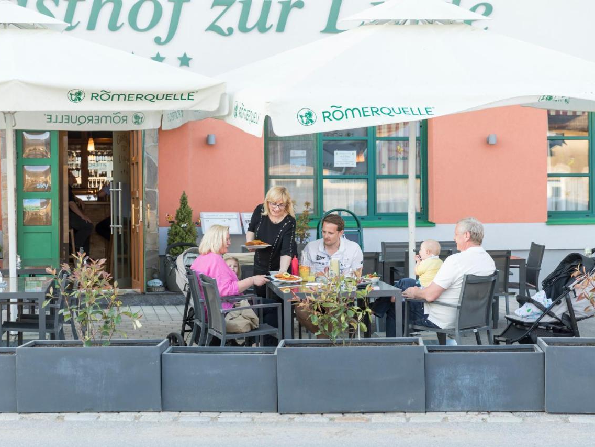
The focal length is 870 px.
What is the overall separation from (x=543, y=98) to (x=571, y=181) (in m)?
5.93

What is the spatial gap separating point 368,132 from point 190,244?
2871 millimetres

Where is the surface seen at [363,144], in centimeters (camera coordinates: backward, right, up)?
(-1138, 86, 102)

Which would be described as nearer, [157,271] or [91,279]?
[91,279]

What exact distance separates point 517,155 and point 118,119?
5.41m

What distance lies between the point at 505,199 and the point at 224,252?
5.73 m

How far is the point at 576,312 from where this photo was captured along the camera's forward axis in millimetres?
6803

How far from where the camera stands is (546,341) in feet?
17.7

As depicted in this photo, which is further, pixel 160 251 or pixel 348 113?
pixel 160 251

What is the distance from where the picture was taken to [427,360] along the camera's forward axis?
523 centimetres

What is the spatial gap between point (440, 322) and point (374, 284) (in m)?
0.57

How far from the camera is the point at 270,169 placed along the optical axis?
11.3 meters

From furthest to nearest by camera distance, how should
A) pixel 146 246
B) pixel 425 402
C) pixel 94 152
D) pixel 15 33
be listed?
1. pixel 94 152
2. pixel 146 246
3. pixel 15 33
4. pixel 425 402

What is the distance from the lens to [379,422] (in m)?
5.15

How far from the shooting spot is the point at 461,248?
21.3 feet

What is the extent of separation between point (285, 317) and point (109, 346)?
1.39 meters

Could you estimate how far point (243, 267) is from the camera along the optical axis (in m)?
8.29

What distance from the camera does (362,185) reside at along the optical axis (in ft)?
37.4

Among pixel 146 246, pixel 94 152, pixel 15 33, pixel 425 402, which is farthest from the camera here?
pixel 94 152

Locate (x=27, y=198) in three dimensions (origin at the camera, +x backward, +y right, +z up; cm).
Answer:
(-1026, -319, 29)

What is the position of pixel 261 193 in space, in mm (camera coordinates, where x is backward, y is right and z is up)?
(-10917, -453, 374)

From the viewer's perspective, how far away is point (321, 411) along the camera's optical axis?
5.23 m
